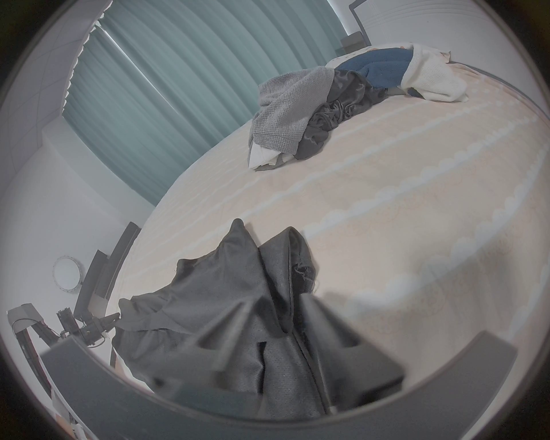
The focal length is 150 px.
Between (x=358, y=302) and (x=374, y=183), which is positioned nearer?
(x=358, y=302)

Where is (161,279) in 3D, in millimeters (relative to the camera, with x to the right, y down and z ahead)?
(-251, 132, 269)

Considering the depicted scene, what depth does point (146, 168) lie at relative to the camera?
5.076ft

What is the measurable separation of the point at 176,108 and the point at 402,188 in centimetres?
180.7

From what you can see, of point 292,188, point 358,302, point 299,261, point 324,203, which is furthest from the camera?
point 292,188

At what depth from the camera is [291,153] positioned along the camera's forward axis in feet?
0.718

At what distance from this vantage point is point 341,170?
0.564ft

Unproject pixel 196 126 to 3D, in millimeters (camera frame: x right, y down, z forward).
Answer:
(-796, -948, 1242)

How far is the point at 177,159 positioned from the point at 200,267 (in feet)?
6.061

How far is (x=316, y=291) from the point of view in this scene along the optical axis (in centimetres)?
11.0

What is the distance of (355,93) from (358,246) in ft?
0.987

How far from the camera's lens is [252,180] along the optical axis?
0.286 m

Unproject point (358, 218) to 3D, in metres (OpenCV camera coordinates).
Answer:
(0.077, -0.001, 0.125)

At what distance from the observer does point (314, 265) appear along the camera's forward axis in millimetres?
124

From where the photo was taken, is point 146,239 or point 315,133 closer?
point 315,133

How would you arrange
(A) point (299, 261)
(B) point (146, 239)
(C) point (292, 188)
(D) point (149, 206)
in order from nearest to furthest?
1. (A) point (299, 261)
2. (C) point (292, 188)
3. (B) point (146, 239)
4. (D) point (149, 206)

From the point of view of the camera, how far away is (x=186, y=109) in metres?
1.103

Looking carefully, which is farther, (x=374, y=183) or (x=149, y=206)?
(x=149, y=206)

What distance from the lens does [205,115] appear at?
46.04 inches

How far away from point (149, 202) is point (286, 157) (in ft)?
9.138

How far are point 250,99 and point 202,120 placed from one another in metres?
0.513

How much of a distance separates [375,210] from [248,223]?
0.520 feet

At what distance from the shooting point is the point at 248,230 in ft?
0.657
